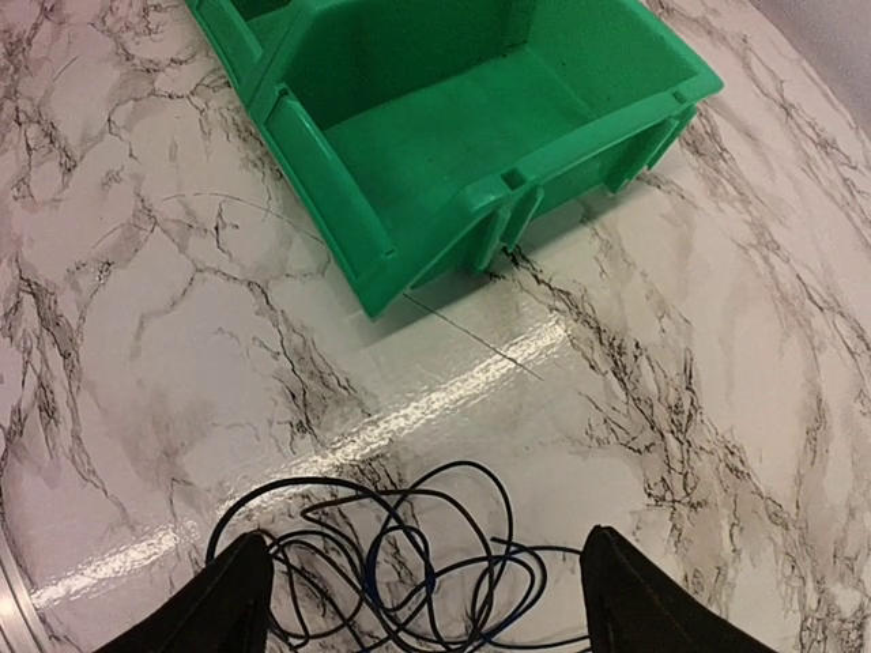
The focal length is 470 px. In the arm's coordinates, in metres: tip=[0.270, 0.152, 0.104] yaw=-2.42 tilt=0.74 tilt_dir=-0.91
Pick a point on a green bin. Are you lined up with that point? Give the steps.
Green bin: pixel (428, 125)
Where the gripper would land if lowered vertically: (416, 512)
Offset right in the image ≈ 0.008 m
Offset up in the image ≈ 0.188 m
Image right, in the arm's axes = (cos(yaw), sin(yaw)) = (cos(-2.42), sin(-2.42)) = (-0.751, -0.661)
Image up, in the arm's axes = (-sin(yaw), cos(yaw)) = (0.661, -0.751)
Move = offset right × image right + offset up × image up = 0.008 × (-0.751, -0.661) + 0.188 × (0.661, -0.751) = (0.118, -0.146) m
New position = tip + move = (0.270, 0.152) + (0.118, -0.146) = (0.388, 0.006) m
Length of the move = √(0.118² + (-0.146)²) = 0.188 m
Lined up (within 0.02 m)? 0.188 ≥ 0.02, so no
